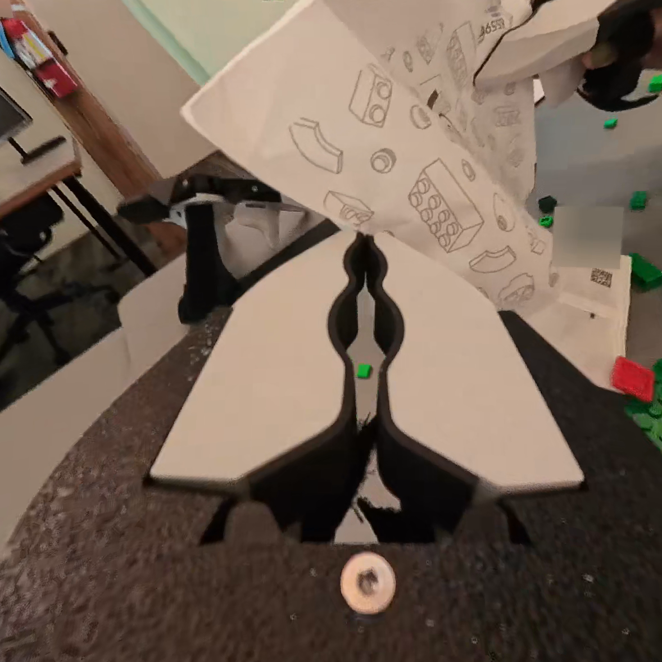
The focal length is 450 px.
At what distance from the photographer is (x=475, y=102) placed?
199mm

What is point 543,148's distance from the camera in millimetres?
367

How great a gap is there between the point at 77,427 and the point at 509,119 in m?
0.433

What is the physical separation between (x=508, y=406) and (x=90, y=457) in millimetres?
65

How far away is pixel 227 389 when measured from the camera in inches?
3.19

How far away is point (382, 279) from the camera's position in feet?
0.342

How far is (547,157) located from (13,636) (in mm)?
412

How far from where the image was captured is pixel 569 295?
0.245 meters

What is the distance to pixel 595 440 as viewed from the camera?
0.069 metres

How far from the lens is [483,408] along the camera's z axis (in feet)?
0.246

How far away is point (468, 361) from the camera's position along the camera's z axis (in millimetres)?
83

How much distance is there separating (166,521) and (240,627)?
1.9 cm

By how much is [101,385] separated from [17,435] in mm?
98

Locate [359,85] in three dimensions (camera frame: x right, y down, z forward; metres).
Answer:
(0.008, -0.068, 0.117)

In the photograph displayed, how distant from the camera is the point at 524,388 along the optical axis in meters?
0.078

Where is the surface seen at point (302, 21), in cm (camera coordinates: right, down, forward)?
(-0.7, -8.2, 11.0)

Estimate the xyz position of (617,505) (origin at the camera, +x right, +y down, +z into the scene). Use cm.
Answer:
(3.9, 2.3, 6.2)
